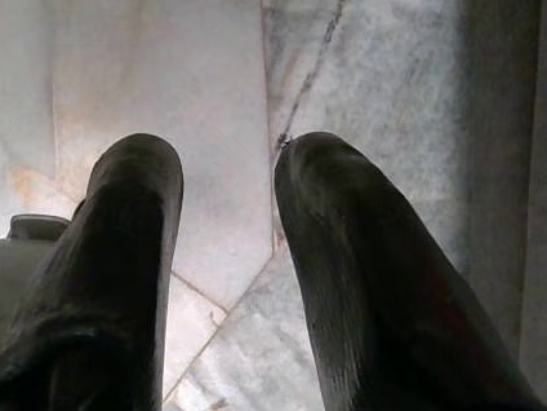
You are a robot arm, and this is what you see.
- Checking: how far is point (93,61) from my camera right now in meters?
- 0.594 metres
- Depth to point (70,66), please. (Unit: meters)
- 0.589 metres
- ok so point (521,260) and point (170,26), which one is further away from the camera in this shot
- Point (170,26)
